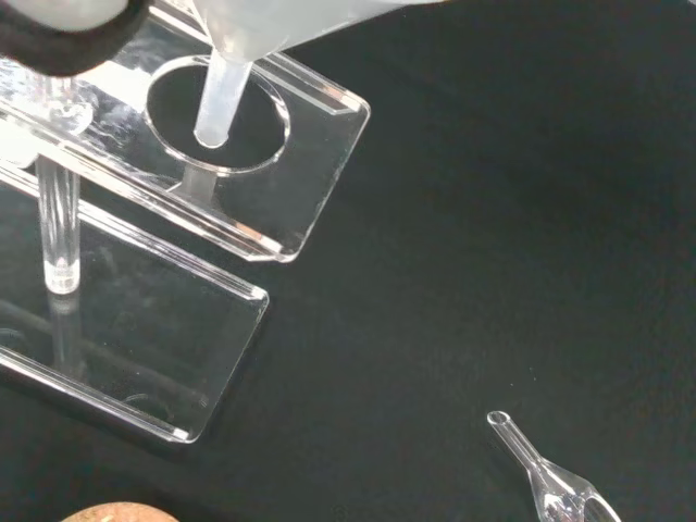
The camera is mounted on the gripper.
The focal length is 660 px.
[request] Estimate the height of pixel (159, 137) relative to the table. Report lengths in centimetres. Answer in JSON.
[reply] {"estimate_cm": 17.5}
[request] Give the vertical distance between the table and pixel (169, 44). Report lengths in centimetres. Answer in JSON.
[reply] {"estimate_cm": 17.5}
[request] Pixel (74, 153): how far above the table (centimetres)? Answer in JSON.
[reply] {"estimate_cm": 16.8}
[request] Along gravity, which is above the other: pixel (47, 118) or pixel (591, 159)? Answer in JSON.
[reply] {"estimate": "pixel (47, 118)"}
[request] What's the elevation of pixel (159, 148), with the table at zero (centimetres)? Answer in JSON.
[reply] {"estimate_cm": 17.4}
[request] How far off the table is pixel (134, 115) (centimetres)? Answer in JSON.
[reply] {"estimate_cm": 17.4}
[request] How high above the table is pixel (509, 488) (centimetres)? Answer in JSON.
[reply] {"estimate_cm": 0.0}
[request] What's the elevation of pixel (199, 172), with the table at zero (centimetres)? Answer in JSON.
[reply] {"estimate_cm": 17.5}
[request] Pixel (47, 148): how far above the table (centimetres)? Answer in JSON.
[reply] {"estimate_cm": 16.4}
